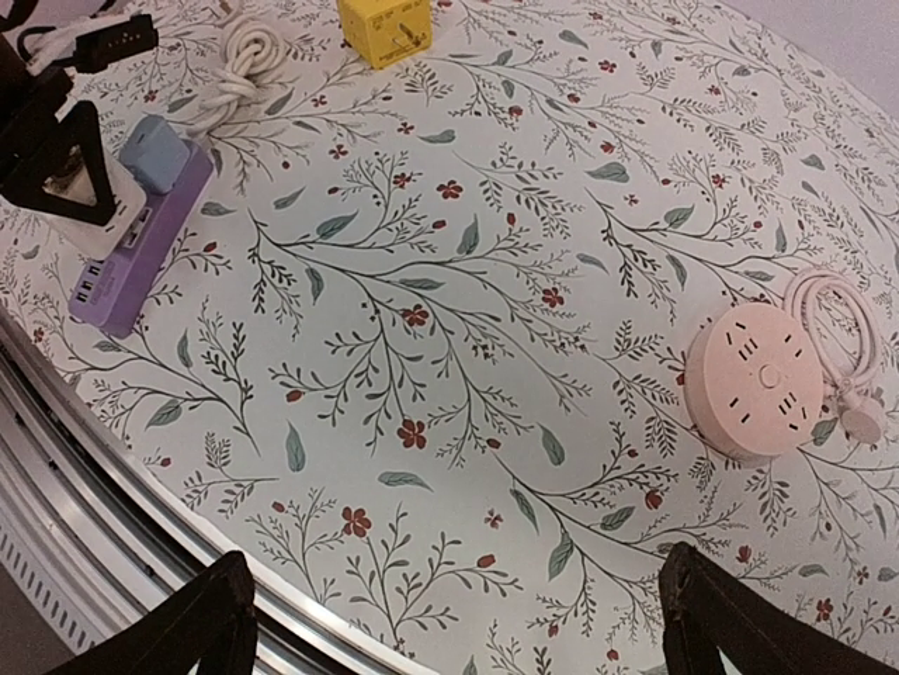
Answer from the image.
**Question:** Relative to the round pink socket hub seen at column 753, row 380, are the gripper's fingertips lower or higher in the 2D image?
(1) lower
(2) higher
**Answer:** 1

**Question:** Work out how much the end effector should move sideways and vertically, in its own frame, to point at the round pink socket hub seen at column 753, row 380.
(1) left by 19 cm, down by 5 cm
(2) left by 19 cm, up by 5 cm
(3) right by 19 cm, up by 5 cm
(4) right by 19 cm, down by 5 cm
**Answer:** 4

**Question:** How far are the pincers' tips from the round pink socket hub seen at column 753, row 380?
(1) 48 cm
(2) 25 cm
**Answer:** 2

